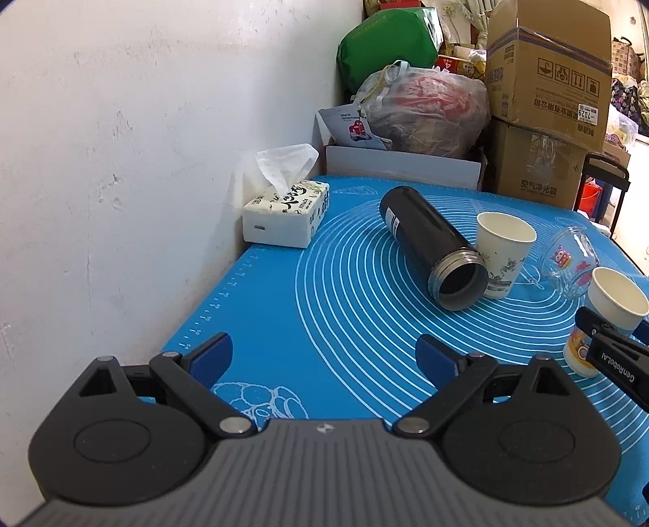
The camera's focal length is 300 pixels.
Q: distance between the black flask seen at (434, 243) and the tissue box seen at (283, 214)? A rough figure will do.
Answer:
The estimated distance from the tissue box seen at (283, 214) to the black flask seen at (434, 243) is 18 cm.
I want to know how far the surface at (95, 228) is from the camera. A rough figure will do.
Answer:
In this image, the depth of the surface at (95, 228) is roughly 18 cm.
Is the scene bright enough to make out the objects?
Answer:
Yes, the scene is well lit and the objects are easy to see.
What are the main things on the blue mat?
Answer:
tissue pack, black flask, two paper cups, clear glass
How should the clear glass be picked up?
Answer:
gently, with a light grip around its sides
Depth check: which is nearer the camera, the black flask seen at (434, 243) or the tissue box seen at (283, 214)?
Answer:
Looking at the black flask seen at (434, 243) and the tissue box seen at (283, 214), what sits nearer the lens is the black flask.
